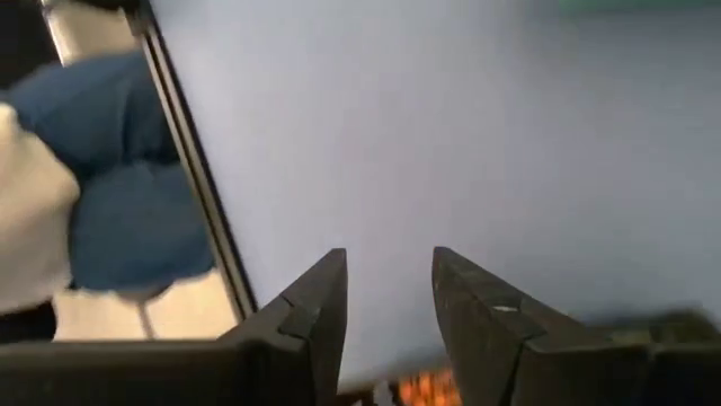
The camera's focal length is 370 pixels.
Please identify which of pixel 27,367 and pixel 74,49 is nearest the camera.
Pixel 27,367, it seems.

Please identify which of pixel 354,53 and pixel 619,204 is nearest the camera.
Pixel 619,204, it seems.

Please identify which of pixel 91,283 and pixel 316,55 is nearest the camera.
Pixel 316,55, it seems.

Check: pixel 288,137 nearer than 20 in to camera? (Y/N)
Y.

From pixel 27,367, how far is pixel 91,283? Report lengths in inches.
It's about 27.0 in.

